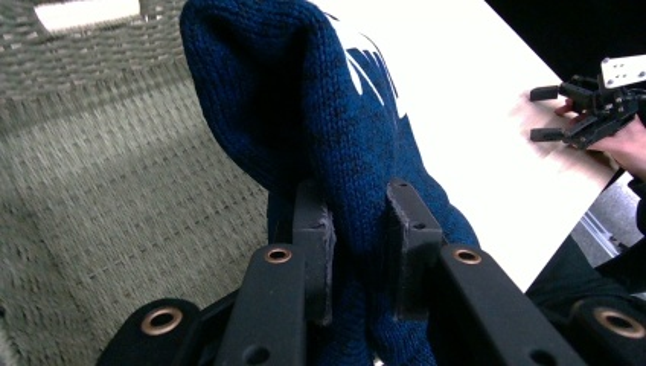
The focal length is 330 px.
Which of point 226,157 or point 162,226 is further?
point 226,157

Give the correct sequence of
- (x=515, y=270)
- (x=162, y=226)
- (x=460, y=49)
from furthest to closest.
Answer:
(x=460, y=49) > (x=515, y=270) > (x=162, y=226)

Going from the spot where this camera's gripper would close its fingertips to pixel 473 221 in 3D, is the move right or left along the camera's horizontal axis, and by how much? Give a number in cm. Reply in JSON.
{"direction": "right", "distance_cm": 18.5}

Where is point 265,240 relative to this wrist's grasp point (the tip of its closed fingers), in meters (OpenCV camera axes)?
(-0.067, 0.050, 0.219)

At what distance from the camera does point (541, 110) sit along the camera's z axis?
1.873 feet

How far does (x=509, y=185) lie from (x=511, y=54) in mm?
292

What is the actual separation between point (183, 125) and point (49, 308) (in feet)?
0.667

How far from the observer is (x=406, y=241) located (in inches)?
2.93

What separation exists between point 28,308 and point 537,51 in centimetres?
101.2

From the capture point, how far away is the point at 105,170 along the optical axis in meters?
0.315

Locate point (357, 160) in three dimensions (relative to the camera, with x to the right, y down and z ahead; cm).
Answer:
(0.9, -0.6, 8.6)

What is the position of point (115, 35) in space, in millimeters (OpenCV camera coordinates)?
(-204, -144, 321)

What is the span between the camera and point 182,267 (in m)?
0.300

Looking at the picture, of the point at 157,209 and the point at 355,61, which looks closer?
the point at 355,61

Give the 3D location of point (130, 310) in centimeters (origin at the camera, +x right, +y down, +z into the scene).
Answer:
(-16.2, 10.7, 27.6)

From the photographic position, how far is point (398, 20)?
55.6 centimetres

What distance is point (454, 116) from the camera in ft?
1.638

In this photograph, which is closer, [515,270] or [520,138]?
[515,270]

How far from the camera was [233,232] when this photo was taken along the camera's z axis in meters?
0.326

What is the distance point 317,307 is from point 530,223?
478 millimetres

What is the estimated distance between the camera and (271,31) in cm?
8.2

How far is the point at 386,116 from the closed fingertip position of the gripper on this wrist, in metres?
0.033

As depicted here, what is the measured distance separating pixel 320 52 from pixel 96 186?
311mm

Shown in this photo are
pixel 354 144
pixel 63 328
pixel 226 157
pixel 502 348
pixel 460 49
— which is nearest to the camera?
pixel 502 348

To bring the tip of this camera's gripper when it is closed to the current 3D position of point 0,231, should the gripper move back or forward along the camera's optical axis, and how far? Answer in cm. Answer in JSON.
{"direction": "forward", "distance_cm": 10.5}

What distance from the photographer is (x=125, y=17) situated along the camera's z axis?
0.312 m

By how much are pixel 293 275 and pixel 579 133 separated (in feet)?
1.881
